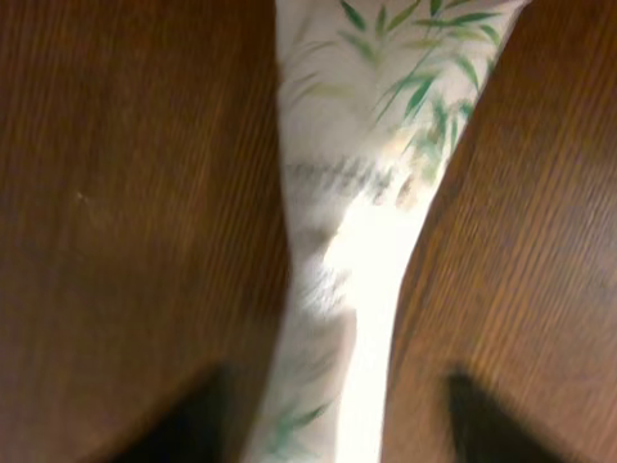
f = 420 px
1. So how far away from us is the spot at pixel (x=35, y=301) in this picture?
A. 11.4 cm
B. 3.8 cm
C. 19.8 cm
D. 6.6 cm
C. 19.8 cm
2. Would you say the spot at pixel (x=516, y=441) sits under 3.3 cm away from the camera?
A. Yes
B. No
B. No
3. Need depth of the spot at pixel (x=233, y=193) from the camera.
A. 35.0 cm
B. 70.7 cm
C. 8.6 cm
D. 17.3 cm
D. 17.3 cm
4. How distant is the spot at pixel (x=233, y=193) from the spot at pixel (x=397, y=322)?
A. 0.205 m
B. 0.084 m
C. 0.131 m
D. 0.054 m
B. 0.084 m
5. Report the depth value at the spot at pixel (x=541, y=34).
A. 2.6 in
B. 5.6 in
B. 5.6 in
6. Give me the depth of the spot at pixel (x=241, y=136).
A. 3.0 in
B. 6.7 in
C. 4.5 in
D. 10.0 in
B. 6.7 in
